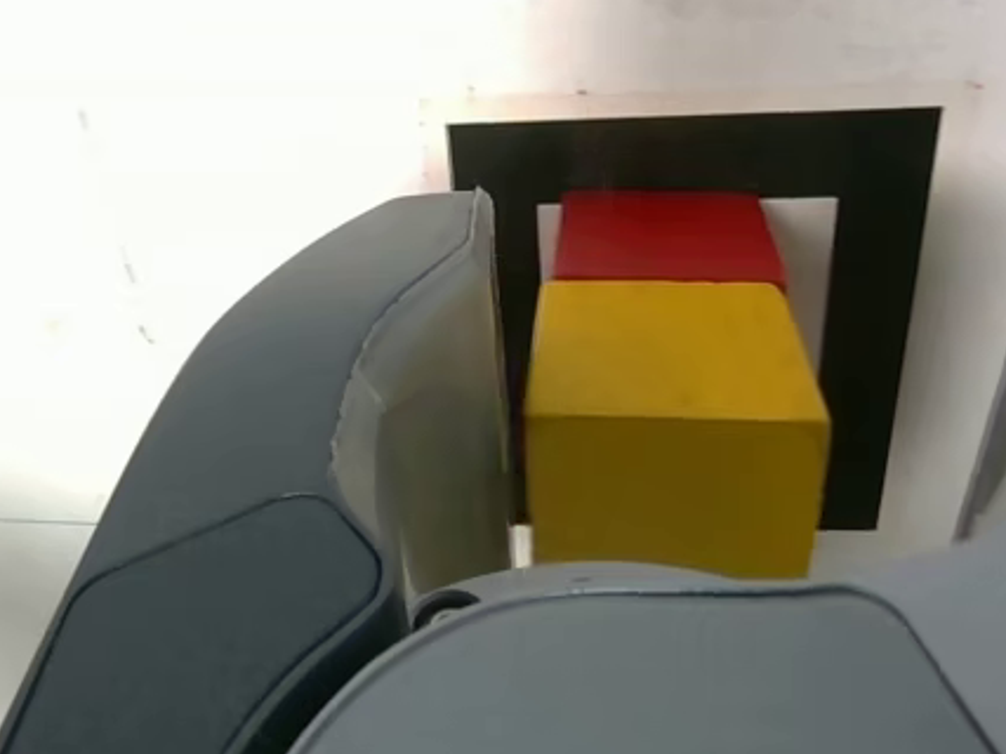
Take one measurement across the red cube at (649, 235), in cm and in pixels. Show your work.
True size ≈ 4.0 cm
Edge pixels: (558, 231), (775, 242)
Apparent size = √((775 − 558)² + (242 − 231)²) = 217 px
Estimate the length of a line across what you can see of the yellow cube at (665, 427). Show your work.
True size ≈ 4.0 cm
Edge pixels: (525, 425), (827, 431)
Apparent size = √((827 − 525)² + (431 − 425)²) = 302 px
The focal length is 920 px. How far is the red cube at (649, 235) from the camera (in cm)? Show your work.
Depth = focal length × true size / apparent size = 920 × 4.0 / 217 = 17.0 cm
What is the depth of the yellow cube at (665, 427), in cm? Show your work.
Depth = focal length × true size / apparent size = 920 × 4.0 / 302 = 12.2 cm
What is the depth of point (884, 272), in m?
0.193
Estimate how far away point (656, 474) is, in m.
0.127
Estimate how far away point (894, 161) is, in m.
0.182
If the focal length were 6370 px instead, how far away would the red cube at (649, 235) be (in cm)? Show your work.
Depth = focal length × true size / apparent size = 6370 × 4.0 / 217 = 117.4 cm
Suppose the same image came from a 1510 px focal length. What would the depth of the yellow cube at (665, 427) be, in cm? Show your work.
Depth = focal length × true size / apparent size = 1510 × 4.0 / 302 = 20.0 cm
